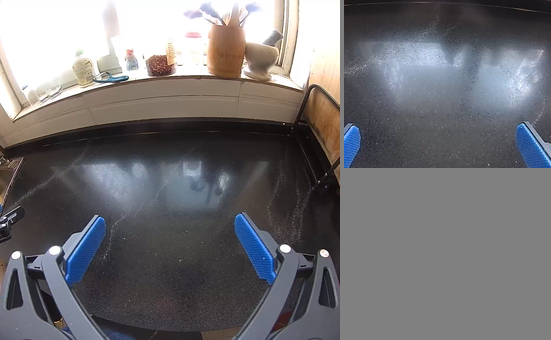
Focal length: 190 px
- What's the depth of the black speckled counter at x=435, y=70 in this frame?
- The camera is 338 millimetres from the black speckled counter at x=435, y=70.
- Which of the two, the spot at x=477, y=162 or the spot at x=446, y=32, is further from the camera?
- The spot at x=446, y=32, it's more distant.
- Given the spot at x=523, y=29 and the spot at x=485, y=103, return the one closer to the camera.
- The closer one is the spot at x=485, y=103.
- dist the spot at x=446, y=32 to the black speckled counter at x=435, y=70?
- Straight line: 94 millimetres.
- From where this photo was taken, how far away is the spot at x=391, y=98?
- That's 310 millimetres.
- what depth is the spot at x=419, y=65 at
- I'd estimate 343 millimetres.
